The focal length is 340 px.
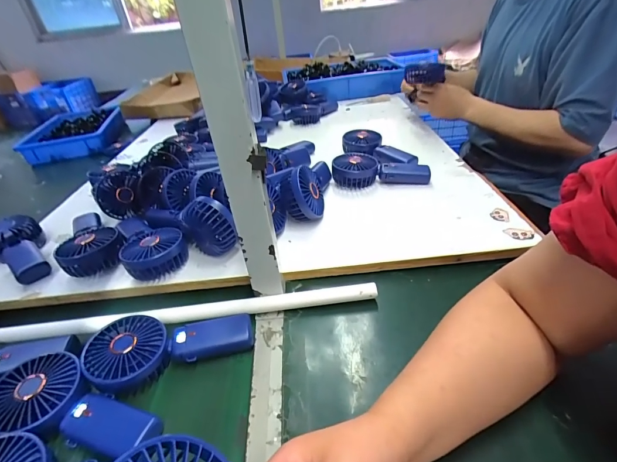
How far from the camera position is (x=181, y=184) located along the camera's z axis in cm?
56.9

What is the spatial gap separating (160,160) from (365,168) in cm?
40.7

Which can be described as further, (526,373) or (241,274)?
(241,274)

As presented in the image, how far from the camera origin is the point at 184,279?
47.9 cm

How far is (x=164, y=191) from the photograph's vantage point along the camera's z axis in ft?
1.820

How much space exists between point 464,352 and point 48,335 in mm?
479

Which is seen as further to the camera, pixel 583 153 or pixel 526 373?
pixel 583 153

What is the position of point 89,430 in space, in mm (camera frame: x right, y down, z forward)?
(-209, 191, 325)

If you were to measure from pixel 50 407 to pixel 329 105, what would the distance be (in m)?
0.935

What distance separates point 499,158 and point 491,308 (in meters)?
0.663

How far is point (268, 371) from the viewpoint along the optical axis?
1.237 ft

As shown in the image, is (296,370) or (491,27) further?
(491,27)

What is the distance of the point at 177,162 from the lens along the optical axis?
67.7cm

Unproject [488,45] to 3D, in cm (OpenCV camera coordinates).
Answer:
(44.8, -45.9, 84.3)

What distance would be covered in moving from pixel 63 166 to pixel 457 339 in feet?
3.763

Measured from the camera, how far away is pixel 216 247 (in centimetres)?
49.6

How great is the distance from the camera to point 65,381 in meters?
0.357

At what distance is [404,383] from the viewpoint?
0.280 metres

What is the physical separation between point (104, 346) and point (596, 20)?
90.0 centimetres

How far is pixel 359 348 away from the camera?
38.5 cm

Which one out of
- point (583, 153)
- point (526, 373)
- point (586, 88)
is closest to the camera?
point (526, 373)

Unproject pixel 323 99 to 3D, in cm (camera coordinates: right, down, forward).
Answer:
(4.8, -41.5, 107.7)

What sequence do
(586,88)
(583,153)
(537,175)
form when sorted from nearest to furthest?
(586,88)
(583,153)
(537,175)
